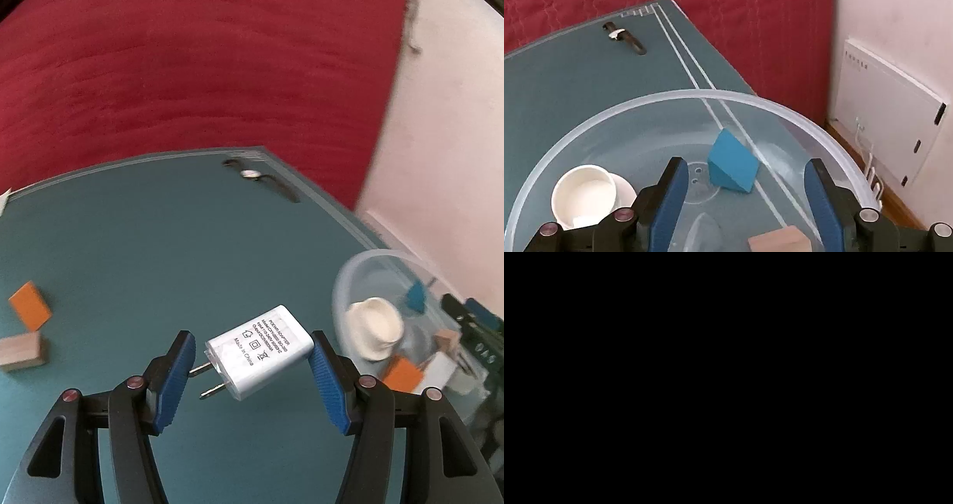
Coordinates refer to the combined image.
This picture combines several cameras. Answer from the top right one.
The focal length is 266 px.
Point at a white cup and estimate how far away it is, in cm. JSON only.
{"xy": [584, 193], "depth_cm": 14.3}
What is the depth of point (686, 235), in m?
0.14
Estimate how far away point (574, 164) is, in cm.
16.5
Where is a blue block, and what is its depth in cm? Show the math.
Pixel: (733, 163)
Edges: (726, 189), (739, 141)
Size in pixels = √((739 − 726)² + (189 − 141)²) = 50 px
Actual size ≈ 3.4 cm
Depth = focal length × actual size / size in pixels = 266 × 3.4 / 50 = 18.1 cm
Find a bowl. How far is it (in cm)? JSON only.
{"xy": [666, 99], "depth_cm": 20.1}
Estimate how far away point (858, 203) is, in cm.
8.0
